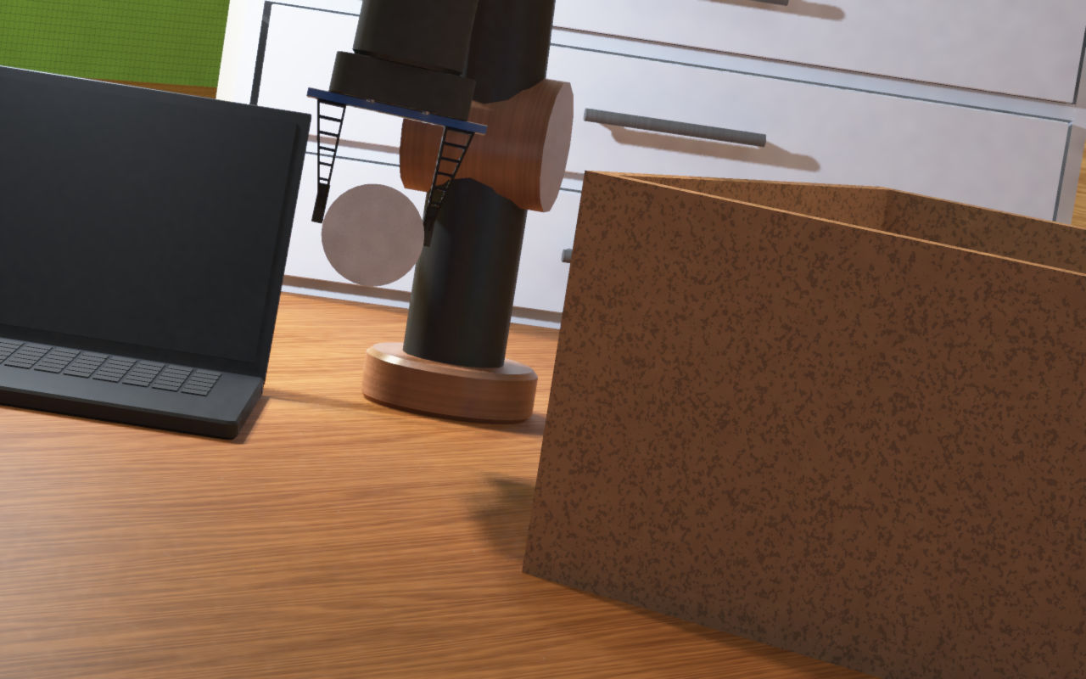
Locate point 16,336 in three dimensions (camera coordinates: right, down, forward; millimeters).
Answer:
(-353, -2, 2537)

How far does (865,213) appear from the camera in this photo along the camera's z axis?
222.3 cm

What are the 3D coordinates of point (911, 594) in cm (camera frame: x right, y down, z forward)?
(18.5, 12.8, 189.5)

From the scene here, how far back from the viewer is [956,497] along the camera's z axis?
1879 mm

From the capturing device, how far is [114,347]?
2.539 metres

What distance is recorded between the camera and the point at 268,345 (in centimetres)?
254.6

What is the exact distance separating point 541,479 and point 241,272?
57.9cm

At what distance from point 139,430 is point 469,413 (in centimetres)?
31.5

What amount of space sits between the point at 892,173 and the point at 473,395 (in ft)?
2.440

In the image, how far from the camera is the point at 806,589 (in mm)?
1932

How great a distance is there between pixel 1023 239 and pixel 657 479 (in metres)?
0.320

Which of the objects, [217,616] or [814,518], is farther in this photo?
[814,518]

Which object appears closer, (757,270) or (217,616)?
(217,616)

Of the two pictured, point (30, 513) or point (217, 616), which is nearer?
point (217, 616)

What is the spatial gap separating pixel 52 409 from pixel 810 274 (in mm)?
597

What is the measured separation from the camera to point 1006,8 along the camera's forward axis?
125.56 inches

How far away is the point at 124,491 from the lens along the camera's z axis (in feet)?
6.883

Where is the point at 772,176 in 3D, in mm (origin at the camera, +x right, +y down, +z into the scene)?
(193, -137, 3181)

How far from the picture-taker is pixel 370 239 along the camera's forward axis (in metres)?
2.204

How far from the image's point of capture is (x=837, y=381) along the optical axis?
1.921 meters

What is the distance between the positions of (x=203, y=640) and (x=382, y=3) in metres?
0.644
